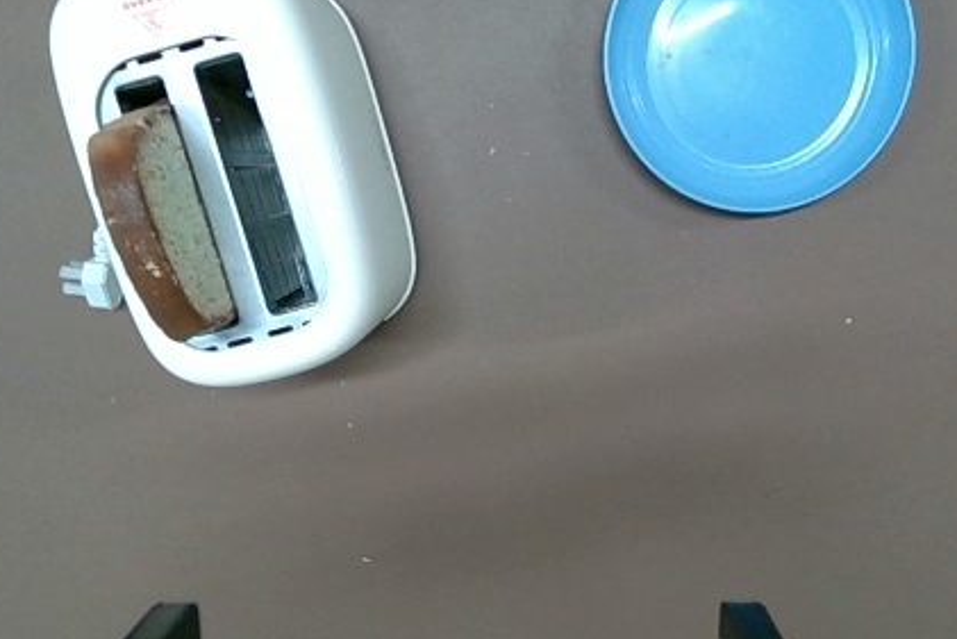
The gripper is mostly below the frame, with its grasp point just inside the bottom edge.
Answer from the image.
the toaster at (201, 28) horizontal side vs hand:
left
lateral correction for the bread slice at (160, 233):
left
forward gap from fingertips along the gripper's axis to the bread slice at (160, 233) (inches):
8.6
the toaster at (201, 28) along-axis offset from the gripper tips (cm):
27.5
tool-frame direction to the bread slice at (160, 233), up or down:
up
